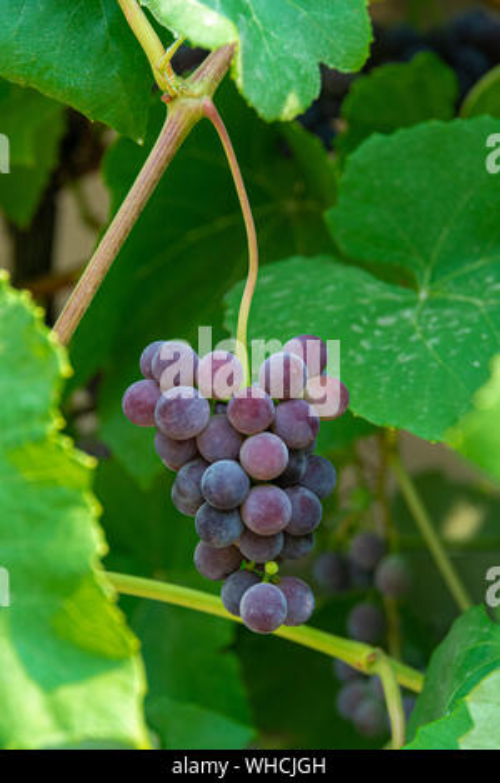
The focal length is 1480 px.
Input: Work out how far the grape stem located at (297, 635) is from the camera's viewpoint.
Output: 58.4 cm.
Input: depth from camera for the bunch of red grapes located at (244, 465)
Output: 48.8 cm.
Input: What's the as-the-crow-flies distance from the bunch of red grapes located at (244, 465) to the purple grape located at (189, 487)?
Output: 2.2 cm.
Input: Compute the depth of the purple grape located at (189, 487) in camera coordinates.
Output: 49.7 cm.
Input: The point at (285, 204) vs the point at (484, 322): is the first one nearer the camera? Reply YES or NO.
Output: NO.
Input: Estimate the camera's range to the point at (205, 670).
Output: 83.4 cm.
Input: At what distance from the camera does the point at (232, 503) appear?
Output: 48.4 cm.
